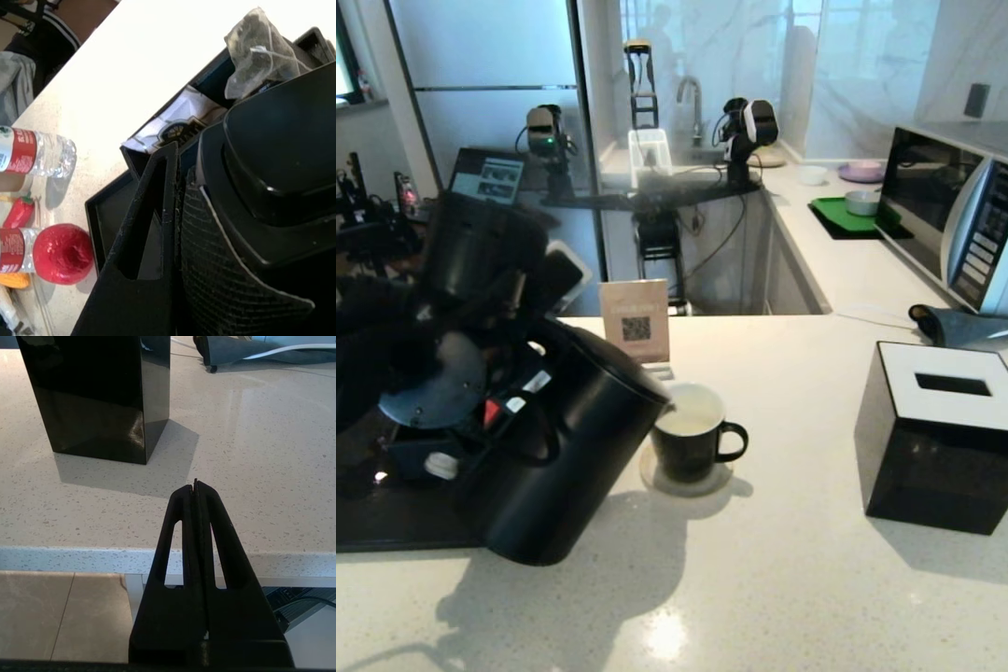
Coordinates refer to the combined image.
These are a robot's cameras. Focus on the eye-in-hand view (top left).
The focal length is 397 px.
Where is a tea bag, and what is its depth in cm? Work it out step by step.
Position in the image: (259, 51)
Opposite edges: (225, 97), (284, 37)
Span in the image = sqrt((284 - 225)^2 + (97 - 37)^2) = 84 px
Physical span: about 5.1 cm
Distance from the camera = focal length * physical span / span in the image = 397 * 5.1 / 84 = 24.1 cm
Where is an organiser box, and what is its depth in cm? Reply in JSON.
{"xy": [183, 129], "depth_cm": 32.4}
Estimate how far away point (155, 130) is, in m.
0.33
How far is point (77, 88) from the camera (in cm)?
60.3
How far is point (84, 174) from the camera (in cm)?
57.0
